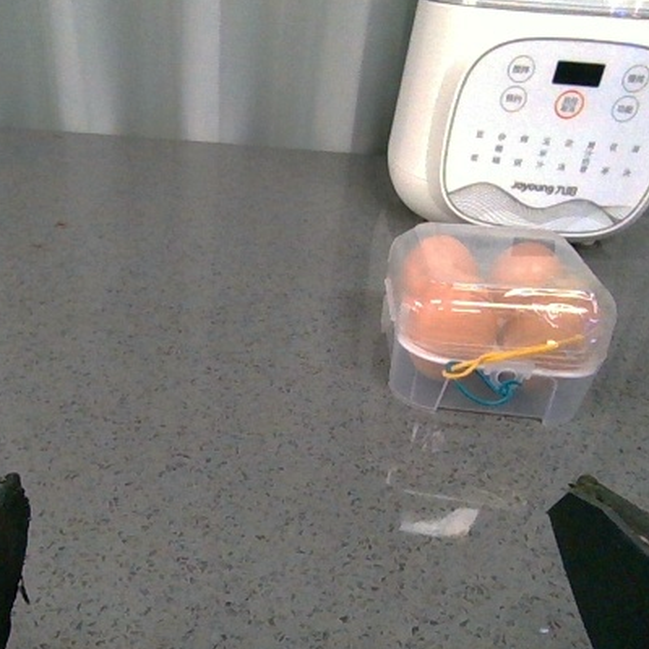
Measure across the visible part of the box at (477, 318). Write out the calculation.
Actual size ≈ 10.6 cm
Edges: (385, 307), (611, 335)
Size in pixels = √((611 - 385)² + (335 - 307)²) = 228 px
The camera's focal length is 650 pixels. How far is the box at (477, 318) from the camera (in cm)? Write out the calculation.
Depth = focal length · actual size / size in pixels = 650 · 10.6 / 228 = 30.2 cm
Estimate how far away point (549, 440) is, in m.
0.315
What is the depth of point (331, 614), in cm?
22.6
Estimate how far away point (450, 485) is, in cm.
28.4
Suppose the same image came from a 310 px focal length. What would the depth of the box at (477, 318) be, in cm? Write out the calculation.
Depth = focal length · actual size / size in pixels = 310 · 10.6 / 228 = 14.4 cm
